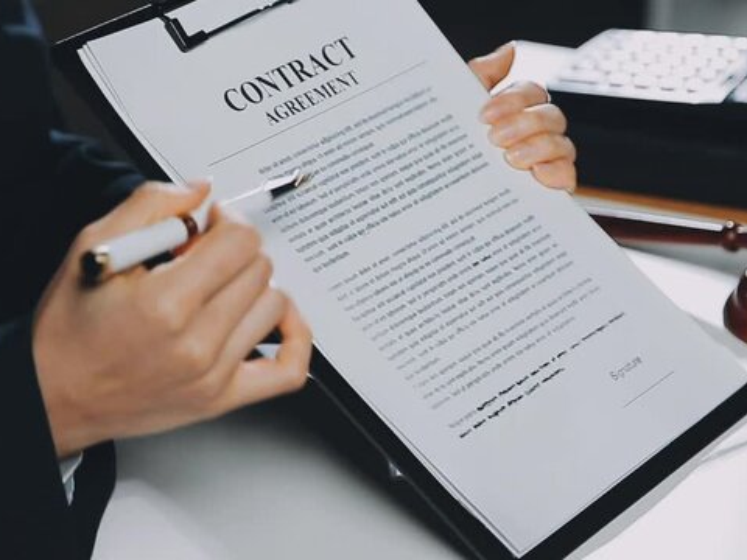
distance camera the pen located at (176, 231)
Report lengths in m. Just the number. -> 0.711
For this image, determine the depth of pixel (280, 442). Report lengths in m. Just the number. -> 0.858
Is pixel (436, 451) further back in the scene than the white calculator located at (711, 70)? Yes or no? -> no
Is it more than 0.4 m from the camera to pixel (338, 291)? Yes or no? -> yes
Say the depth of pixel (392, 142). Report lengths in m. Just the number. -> 0.817
